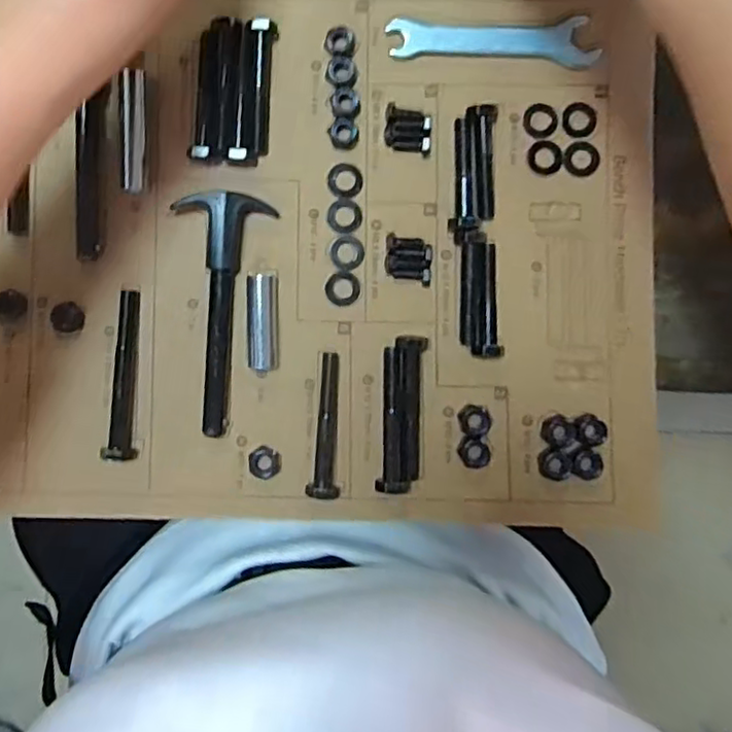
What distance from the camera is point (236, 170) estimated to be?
0.352m

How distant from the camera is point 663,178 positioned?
37.7cm

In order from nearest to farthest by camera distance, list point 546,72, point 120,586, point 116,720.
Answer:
point 116,720, point 546,72, point 120,586

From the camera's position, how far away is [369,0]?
34.4cm

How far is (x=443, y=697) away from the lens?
0.832ft

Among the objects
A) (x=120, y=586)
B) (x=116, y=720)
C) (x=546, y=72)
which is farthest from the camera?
(x=120, y=586)

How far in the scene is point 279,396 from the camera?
373 mm

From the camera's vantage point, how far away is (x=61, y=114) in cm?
23.0

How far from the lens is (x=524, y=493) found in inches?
15.29

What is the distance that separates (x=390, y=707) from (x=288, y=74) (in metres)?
0.294

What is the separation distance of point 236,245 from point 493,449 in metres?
0.178

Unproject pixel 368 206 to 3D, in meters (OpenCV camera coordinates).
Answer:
(0.001, -0.090, 0.364)

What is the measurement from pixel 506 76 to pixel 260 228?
0.158 meters

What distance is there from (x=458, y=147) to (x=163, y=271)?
0.579ft

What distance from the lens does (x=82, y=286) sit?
0.352 m

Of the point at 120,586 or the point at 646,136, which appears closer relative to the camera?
the point at 646,136

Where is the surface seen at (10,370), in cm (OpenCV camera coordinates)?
(-19.5, 0.2, 35.1)

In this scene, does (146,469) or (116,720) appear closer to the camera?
(116,720)

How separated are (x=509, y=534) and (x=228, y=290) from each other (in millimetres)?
248

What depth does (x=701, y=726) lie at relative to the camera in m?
0.644

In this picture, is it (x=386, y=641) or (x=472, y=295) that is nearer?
(x=386, y=641)

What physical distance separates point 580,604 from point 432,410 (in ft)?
0.652

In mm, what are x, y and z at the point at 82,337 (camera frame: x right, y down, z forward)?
(-157, -16, 356)
